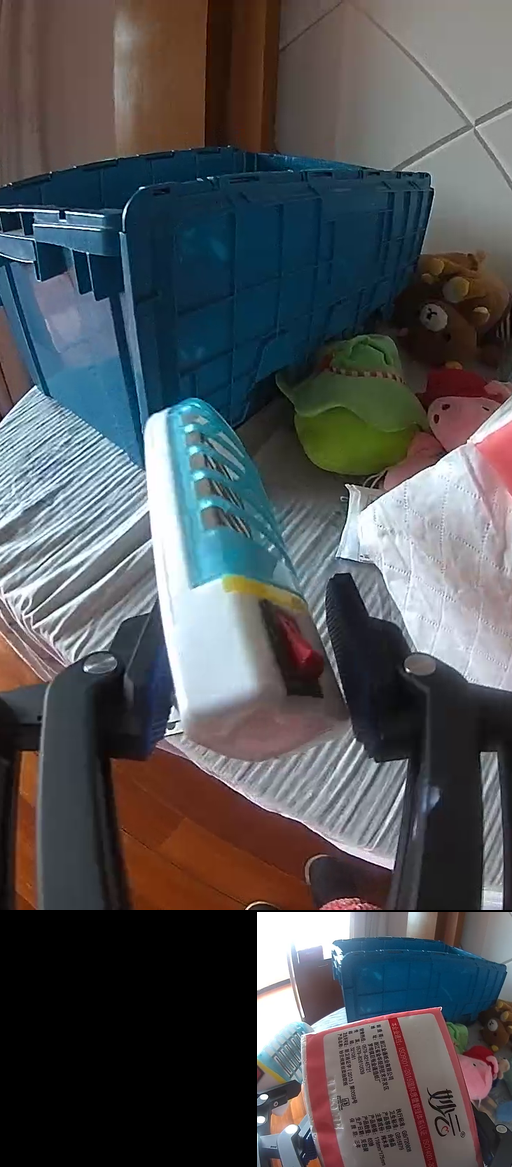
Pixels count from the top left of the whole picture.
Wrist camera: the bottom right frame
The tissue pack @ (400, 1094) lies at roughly 72 mm from the camera.
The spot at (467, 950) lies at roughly 760 mm from the camera.
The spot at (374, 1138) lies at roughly 64 mm from the camera.
